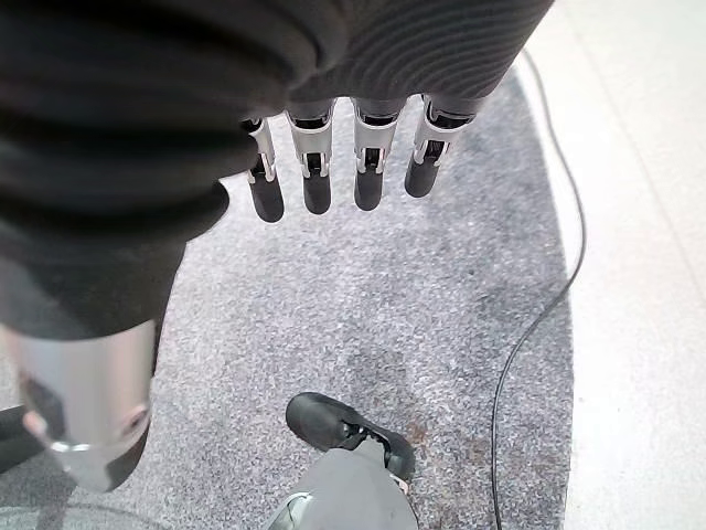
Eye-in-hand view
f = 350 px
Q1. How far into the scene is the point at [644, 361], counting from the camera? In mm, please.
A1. 538 mm

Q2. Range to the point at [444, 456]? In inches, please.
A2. 20.0 in

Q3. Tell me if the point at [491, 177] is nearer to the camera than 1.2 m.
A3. Yes

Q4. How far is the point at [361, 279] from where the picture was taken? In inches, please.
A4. 23.8 in

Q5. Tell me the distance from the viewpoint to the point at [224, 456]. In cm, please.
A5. 53.3 cm

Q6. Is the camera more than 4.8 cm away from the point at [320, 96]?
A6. Yes

